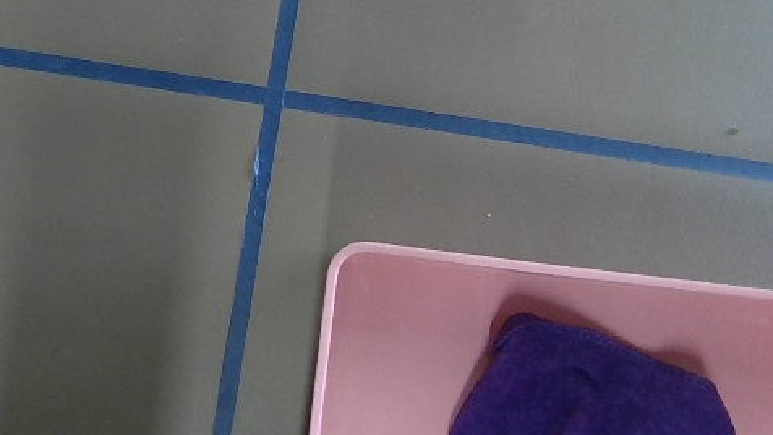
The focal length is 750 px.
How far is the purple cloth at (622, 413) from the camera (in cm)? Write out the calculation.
Real size ≈ 13.8 cm
Edges: (459, 413), (726, 413)
Apparent size = 726 − 459 = 267 px
Distance = focal length × real size ÷ apparent size = 750 × 13.8 ÷ 267 = 38.8 cm
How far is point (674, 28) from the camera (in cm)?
43.0
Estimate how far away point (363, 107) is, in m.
0.42
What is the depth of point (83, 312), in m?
0.40
